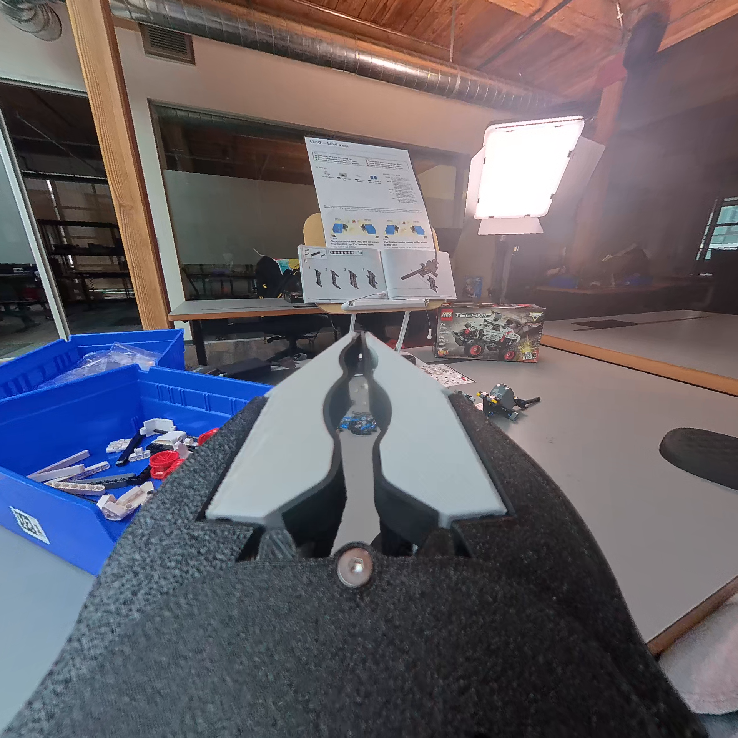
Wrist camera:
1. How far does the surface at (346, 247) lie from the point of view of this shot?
0.71 m
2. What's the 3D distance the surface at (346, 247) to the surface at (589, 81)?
5.17 m
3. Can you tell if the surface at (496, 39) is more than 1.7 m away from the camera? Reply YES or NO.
YES
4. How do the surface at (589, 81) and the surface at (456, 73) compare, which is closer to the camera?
the surface at (456, 73)
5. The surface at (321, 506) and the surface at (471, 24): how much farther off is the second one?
3.34 m
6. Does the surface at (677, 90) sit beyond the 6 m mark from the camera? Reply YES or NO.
NO
